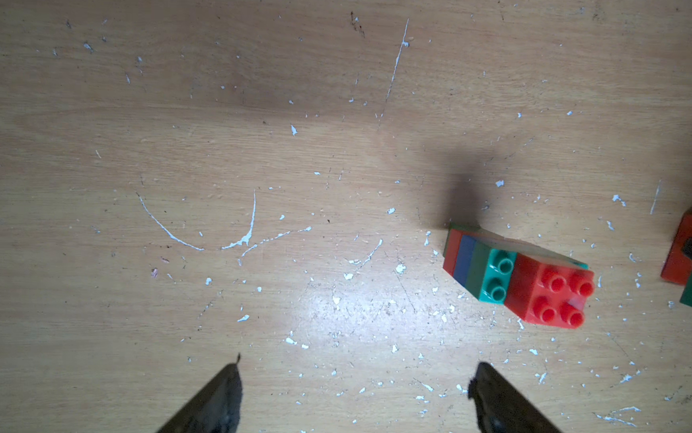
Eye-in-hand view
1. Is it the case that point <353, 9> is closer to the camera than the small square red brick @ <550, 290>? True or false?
False
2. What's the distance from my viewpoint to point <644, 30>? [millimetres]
232 millimetres
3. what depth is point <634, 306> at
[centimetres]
27.7 centimetres
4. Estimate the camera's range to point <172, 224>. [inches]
9.3 inches
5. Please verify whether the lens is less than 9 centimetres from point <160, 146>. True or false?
False
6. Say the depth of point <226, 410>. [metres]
0.084 metres
